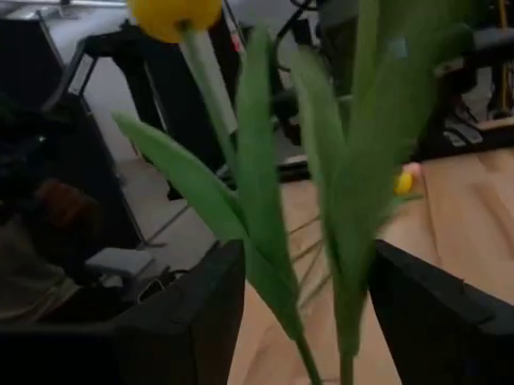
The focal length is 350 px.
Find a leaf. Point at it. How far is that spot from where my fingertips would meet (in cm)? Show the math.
Where the fingertips would meet: pixel (310, 253), depth ≈ 10.9 cm
Leaf: pixel (205, 191), depth ≈ 12.6 cm
Forward = object depth - fingertip depth = 12.6 - 10.9 = 1.7 cm
Right of the fingertips ≈ -3.6 cm
Down from the fingertips ≈ -1.9 cm
Distance = sqrt(forward^2 + right^2 + down^2) = sqrt(1.7^2 + (-3.6)^2 + (-1.9)^2) = 4.4 cm
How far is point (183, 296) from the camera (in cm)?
6.8
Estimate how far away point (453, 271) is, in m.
0.379
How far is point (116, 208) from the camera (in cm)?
264.6
